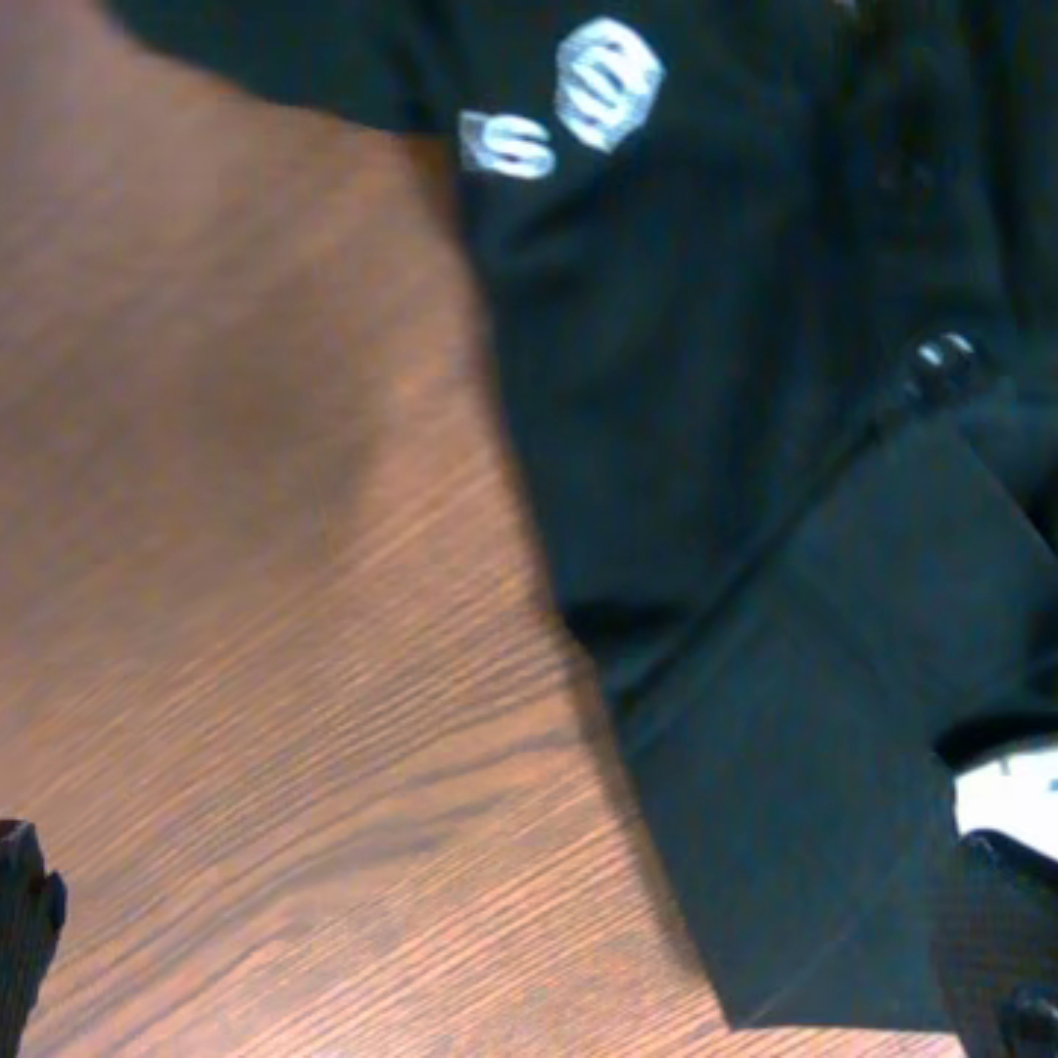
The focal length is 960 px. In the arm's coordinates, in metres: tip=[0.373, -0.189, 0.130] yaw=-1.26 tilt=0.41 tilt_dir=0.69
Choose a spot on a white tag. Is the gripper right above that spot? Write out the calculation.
White tag: at (1033, 794)
Going straight down, the gripper lands at: (581, 654)
Error right in the picture ≈ 0.099 m
Error up in the picture ≈ -0.026 m
Picture right, in the arm's axes = (cos(yaw), sin(yaw)) = (cos(-1.26), sin(-1.26)) = (0.306, -0.952)
Picture up, in the arm's axes = (-sin(yaw), cos(yaw)) = (0.952, 0.306)
Move = error right · picture right + error up · picture up = 0.099 · (0.306, -0.952) + (-0.026) · (0.952, 0.306) = (0.006, -0.102) m
New position = tip + move = (0.373, -0.189) + (0.006, -0.102) = (0.379, -0.291) m
Length of the move = √(0.006² + (-0.102)²) = 0.102 m
Lined up (within 0.02 m)? 0.102 ≥ 0.02, so no
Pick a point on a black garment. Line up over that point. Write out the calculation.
Black garment: at (965, 292)
Going straight down, the gripper lands at: (581, 654)
Error right in the picture ≈ 0.079 m
Error up in the picture ≈ 0.080 m
Picture right, in the arm's axes = (cos(yaw), sin(yaw)) = (cos(-1.26), sin(-1.26)) = (0.306, -0.952)
Picture up, in the arm's axes = (-sin(yaw), cos(yaw)) = (0.952, 0.306)
Move = error right · picture right + error up · picture up = 0.079 · (0.306, -0.952) + 0.080 · (0.952, 0.306) = (0.100, -0.051) m
New position = tip + move = (0.373, -0.189) + (0.100, -0.051) = (0.473, -0.240) m
Length of the move = √(0.100² + (-0.051)²) = 0.112 m
Lined up already (within 0.02 m)? 0.112 ≥ 0.02, so no
